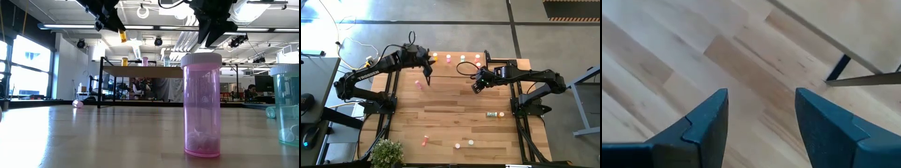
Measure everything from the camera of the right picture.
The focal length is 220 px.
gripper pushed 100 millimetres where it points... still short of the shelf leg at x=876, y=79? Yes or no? no
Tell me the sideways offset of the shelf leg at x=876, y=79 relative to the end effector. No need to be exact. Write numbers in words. ninety millimetres to the right
